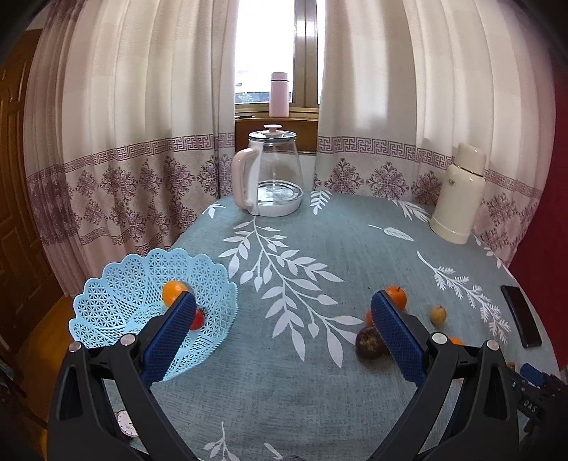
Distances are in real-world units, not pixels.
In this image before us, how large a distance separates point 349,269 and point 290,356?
18.7 cm

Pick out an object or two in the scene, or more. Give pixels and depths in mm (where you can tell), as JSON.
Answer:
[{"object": "tablecloth", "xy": [320, 248], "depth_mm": 403}, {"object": "small red fruit", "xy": [198, 319]}, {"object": "tangerine", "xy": [397, 296]}, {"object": "dark fruit", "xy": [369, 342], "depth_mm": 212}, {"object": "blue basket", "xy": [117, 305], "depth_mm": 230}]

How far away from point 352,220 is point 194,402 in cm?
47.1

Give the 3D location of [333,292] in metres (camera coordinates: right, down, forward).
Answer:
(0.077, 0.090, 0.311)

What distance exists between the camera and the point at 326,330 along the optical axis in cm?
25.3

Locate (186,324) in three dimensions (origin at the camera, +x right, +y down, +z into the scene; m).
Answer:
(-0.048, 0.047, 0.097)

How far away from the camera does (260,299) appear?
0.977 feet

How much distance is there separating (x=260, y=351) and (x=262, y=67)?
90.9 cm

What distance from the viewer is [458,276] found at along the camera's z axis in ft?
1.059

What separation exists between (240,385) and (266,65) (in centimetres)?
94.9

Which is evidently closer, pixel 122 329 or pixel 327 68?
pixel 122 329

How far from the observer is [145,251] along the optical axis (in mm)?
781

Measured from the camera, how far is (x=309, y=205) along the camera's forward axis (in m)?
0.564

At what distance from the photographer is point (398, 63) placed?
0.448 meters

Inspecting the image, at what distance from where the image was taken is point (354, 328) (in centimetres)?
25.4

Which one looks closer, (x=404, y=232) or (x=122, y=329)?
(x=122, y=329)

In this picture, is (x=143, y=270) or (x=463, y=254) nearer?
(x=143, y=270)

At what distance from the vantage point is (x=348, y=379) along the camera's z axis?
19.2cm
